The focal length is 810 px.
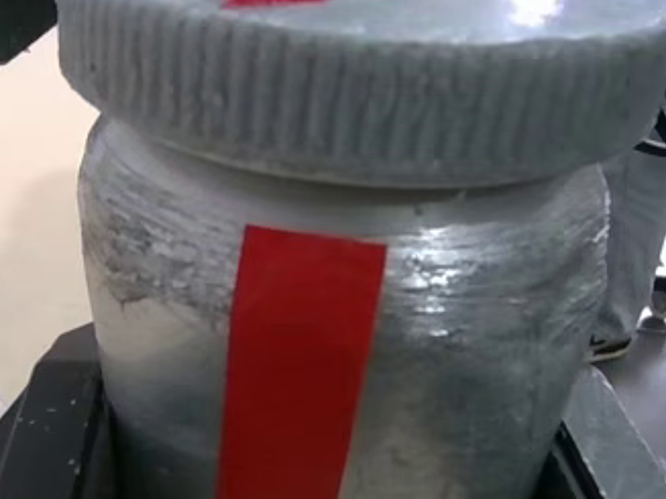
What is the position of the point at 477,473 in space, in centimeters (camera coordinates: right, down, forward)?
(1.1, 1.8, 6.4)

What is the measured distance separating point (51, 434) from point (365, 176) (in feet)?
0.115

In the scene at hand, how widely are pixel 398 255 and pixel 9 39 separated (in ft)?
0.301

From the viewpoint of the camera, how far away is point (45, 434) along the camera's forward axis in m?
0.065

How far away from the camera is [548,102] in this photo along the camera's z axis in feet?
0.184

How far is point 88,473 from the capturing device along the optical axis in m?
0.062

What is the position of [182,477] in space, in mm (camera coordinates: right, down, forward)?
(-12, 18, 63)

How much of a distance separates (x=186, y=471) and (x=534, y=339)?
0.094 feet

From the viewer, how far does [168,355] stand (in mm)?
60

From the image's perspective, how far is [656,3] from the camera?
0.219ft

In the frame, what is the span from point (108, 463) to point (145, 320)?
17 mm

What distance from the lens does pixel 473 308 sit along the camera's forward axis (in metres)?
0.058

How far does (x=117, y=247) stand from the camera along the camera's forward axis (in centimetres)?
6.1

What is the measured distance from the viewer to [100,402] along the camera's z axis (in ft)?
0.231

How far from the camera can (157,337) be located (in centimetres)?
6.0

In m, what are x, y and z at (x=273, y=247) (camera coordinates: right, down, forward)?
(-0.004, 0.000, 0.056)

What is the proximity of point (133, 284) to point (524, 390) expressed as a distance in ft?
0.101
